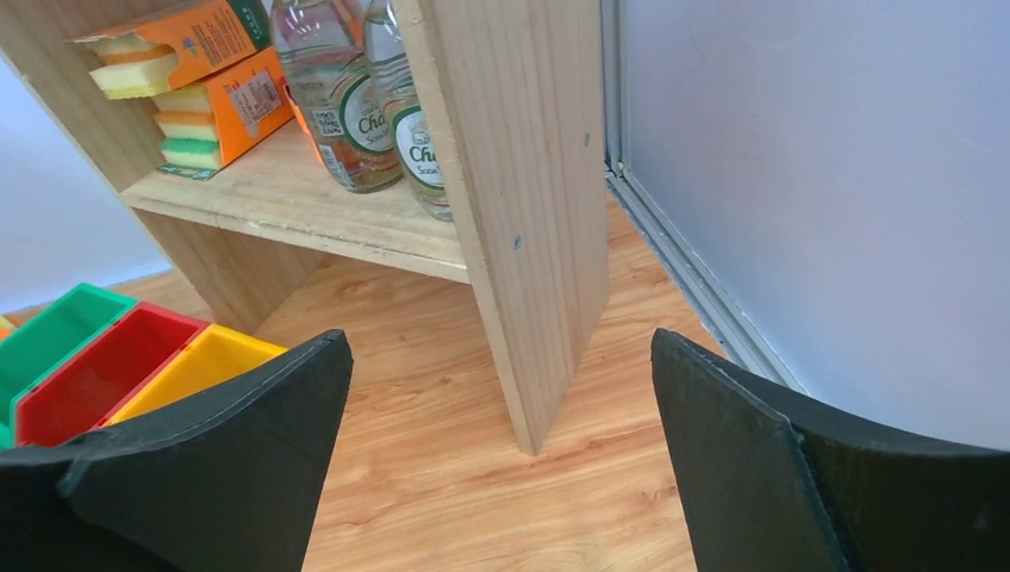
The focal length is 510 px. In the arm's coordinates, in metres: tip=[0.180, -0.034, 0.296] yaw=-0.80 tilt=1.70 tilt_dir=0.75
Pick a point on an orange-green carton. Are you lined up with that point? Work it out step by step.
Orange-green carton: pixel (166, 48)
Spot straight below the gripper: below the image
Error right in the image ≈ -0.253 m
Error up in the image ≈ 0.311 m
Image right, in the arm's axes = (cos(yaw), sin(yaw)) = (cos(-0.80), sin(-0.80)) = (0.697, -0.717)
Image up, in the arm's axes = (-sin(yaw), cos(yaw)) = (0.717, 0.697)
Move = error right × image right + error up × image up = -0.253 × (0.697, -0.717) + 0.311 × (0.717, 0.697) = (0.047, 0.398) m
Target = tip + move = (0.180, -0.034) + (0.047, 0.398) = (0.227, 0.364) m
Length of the move = √(0.047² + 0.398²) = 0.401 m
Lined up (within 0.02 m)? 0.401 ≥ 0.02, so no
